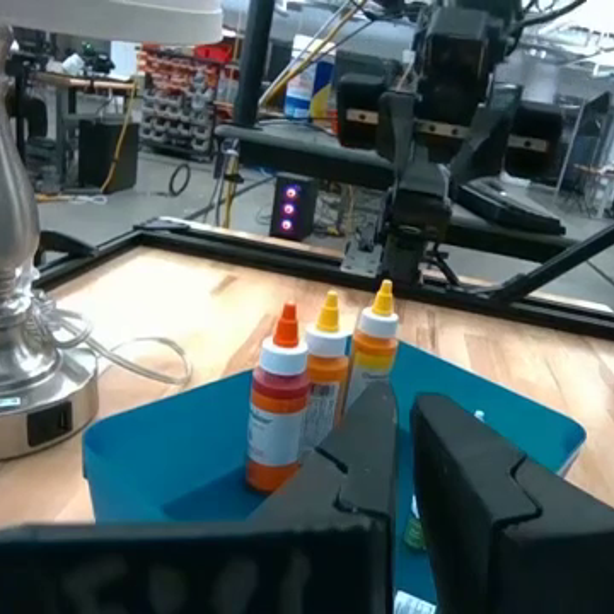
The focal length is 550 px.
Query: Quick check: is the end effector to the right of the orange-topped bottle at pixel (x=280, y=381)? True or false?
Result: True.
Query: where is the orange-topped bottle at pixel (x=280, y=381) relative to the yellow bottle at pixel (x=376, y=343) in camera left/right, up/down, forward/back terms? Measure in mm.
Result: Left: 59 mm, down: 19 mm, back: 60 mm.
